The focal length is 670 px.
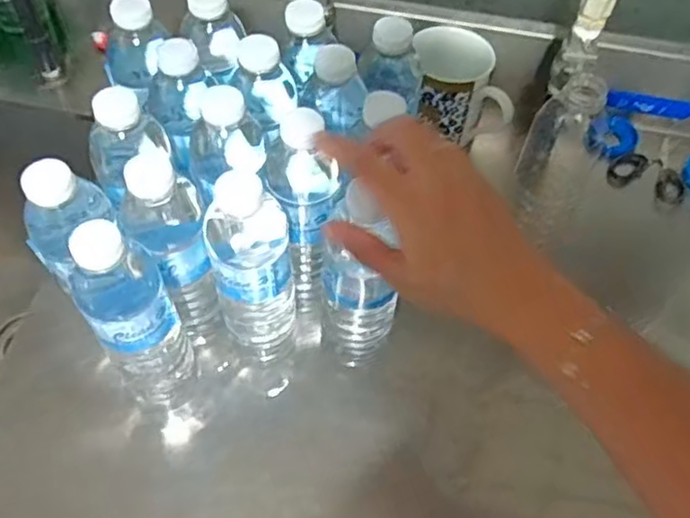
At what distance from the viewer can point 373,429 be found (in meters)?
0.575

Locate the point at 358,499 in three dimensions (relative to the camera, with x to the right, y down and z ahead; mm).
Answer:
(11, 195, 543)

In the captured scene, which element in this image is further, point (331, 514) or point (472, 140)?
point (472, 140)

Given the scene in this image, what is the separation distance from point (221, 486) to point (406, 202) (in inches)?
11.82

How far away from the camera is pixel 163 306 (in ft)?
1.535

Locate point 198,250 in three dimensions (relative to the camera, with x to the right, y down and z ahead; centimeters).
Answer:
(-11.1, -0.6, 50.6)

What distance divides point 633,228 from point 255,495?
0.476 m

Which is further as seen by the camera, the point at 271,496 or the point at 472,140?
the point at 472,140

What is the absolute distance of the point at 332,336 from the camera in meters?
0.604

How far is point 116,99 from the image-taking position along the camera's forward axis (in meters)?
0.473

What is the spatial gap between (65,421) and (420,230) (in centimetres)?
36.7

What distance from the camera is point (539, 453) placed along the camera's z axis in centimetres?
55.7

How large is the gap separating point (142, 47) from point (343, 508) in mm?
411

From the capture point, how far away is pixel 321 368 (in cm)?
59.4

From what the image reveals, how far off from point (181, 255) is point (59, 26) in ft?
1.471

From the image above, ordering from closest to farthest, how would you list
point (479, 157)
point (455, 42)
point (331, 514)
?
point (331, 514) → point (455, 42) → point (479, 157)

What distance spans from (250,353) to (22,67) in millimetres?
479

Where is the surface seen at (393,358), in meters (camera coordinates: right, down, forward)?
(0.044, 0.088, 0.595)

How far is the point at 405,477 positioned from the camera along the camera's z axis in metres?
0.560

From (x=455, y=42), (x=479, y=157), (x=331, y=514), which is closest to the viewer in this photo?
(x=331, y=514)

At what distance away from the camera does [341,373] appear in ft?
1.944

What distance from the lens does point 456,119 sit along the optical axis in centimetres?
69.2

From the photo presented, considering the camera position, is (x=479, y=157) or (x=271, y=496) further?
(x=479, y=157)
